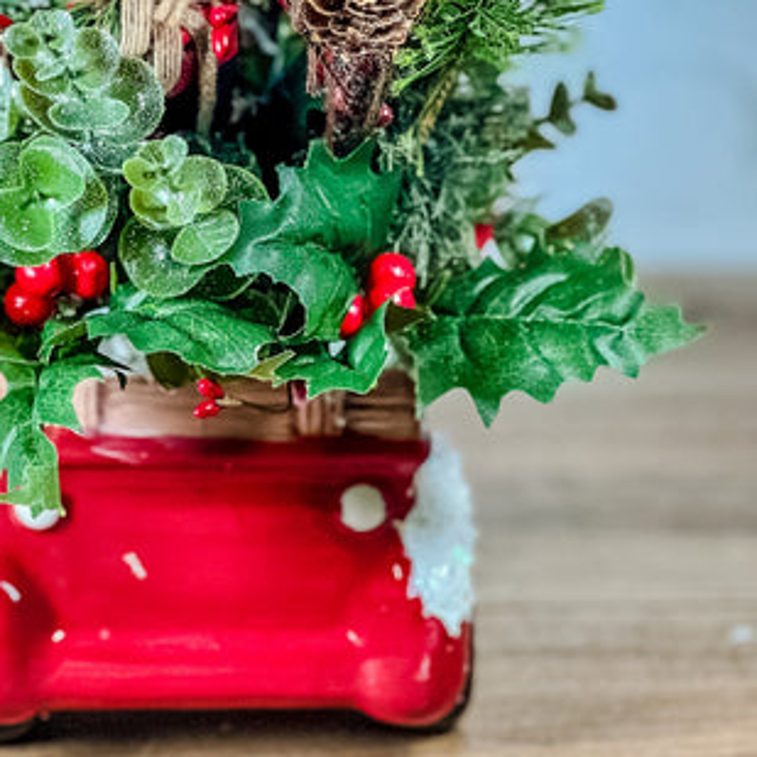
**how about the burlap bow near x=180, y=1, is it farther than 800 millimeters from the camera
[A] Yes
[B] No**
[B] No

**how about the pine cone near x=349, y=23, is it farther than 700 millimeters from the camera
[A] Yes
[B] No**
[B] No

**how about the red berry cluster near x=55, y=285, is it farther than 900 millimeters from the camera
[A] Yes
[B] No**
[B] No

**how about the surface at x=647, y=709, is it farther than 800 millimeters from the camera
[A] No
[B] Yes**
[A] No

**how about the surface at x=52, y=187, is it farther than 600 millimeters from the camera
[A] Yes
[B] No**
[B] No

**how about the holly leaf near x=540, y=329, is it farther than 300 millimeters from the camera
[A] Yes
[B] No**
[A] Yes

